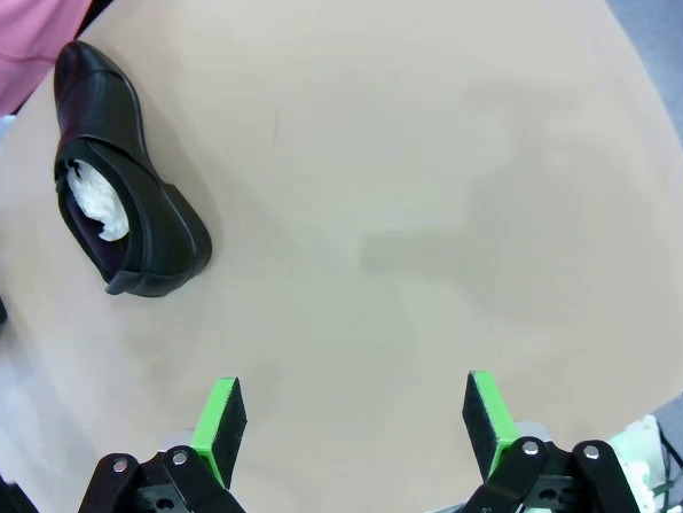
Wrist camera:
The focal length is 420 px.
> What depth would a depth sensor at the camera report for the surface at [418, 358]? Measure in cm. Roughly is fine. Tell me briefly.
Approximately 32 cm.
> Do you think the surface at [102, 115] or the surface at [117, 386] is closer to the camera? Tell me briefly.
The surface at [102, 115] is closest.
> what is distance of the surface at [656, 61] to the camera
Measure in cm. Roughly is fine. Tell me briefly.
84 cm or so.
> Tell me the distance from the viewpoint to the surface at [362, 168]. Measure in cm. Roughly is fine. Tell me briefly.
I'd estimate 30 cm.
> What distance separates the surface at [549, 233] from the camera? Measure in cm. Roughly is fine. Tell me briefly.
That's 28 cm.
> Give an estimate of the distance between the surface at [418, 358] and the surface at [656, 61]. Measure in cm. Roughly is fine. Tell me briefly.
They're about 117 cm apart.
